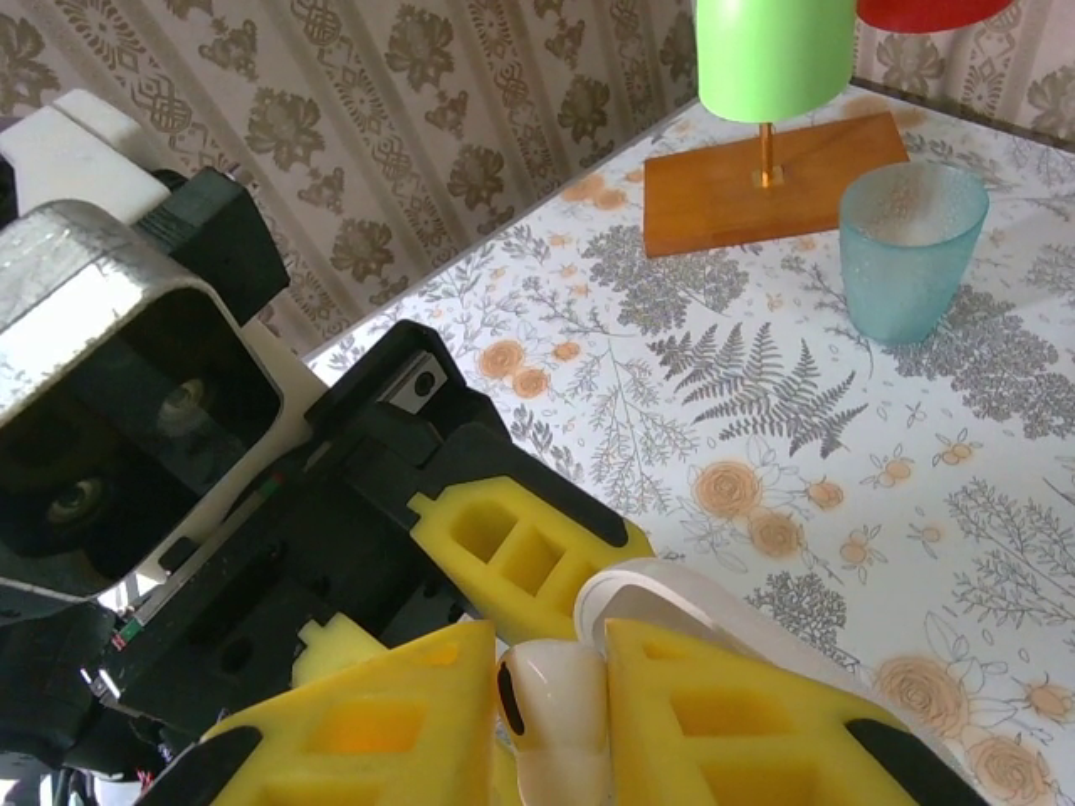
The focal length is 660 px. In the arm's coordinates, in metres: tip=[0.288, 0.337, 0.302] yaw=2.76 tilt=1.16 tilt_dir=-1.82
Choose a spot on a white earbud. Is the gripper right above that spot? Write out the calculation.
White earbud: pixel (555, 727)
Spot straight below the gripper: (550, 652)
Offset right in the image ≈ 0.001 m
Offset up in the image ≈ -0.011 m
Image right, in the arm's axes = (cos(yaw), sin(yaw)) = (cos(2.76), sin(2.76)) = (-0.928, 0.372)
Image up, in the arm's axes = (-sin(yaw), cos(yaw)) = (-0.372, -0.928)
Move = offset right * image right + offset up * image up = 0.001 * (-0.928, 0.372) + (-0.011) * (-0.372, -0.928) = (0.003, 0.011) m
New position = tip + move = (0.288, 0.337) + (0.003, 0.011) = (0.291, 0.348) m
Distance to move = sqrt(0.003^2 + 0.011^2) = 0.011 m
Lined up (within 0.02 m)? 0.011 < 0.02, so yes
